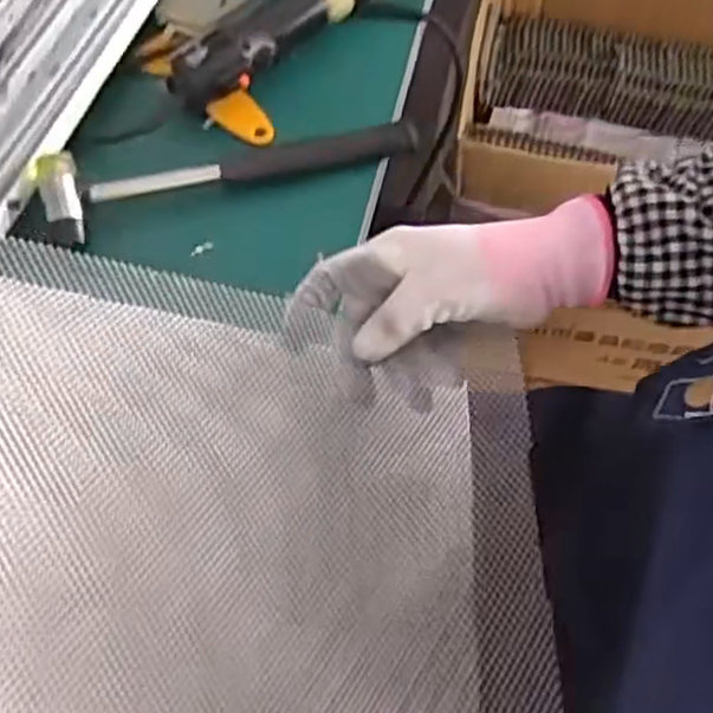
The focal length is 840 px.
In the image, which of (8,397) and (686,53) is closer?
(8,397)

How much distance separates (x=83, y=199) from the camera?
0.56 metres

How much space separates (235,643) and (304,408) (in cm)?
12.7

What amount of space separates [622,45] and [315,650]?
0.66 m

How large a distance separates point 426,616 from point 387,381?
0.13 meters

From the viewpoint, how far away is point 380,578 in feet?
1.49

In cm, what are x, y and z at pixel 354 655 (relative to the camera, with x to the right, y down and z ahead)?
(-0.1, 15.7, 43.7)

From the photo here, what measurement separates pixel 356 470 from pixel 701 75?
0.58 m

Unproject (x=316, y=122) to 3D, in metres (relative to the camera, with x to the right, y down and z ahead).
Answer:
(-0.035, -0.204, 0.741)

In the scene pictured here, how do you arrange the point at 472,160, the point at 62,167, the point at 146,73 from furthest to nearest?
the point at 472,160 > the point at 146,73 > the point at 62,167

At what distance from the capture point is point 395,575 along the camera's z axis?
454mm

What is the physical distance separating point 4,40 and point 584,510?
1.603 ft

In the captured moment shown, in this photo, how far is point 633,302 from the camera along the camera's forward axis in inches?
17.93

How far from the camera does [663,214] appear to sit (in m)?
0.43

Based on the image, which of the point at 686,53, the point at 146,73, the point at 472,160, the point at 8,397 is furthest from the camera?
the point at 686,53

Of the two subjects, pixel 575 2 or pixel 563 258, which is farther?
pixel 575 2

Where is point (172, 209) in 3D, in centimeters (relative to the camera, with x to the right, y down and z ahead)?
(-12.4, -9.9, 57.8)

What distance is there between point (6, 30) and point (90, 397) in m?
0.30

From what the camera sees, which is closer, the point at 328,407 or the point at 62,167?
the point at 328,407

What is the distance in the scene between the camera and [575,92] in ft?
2.72

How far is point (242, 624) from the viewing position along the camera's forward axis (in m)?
0.43

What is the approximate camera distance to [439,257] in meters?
0.46

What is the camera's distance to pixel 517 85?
83.7 centimetres
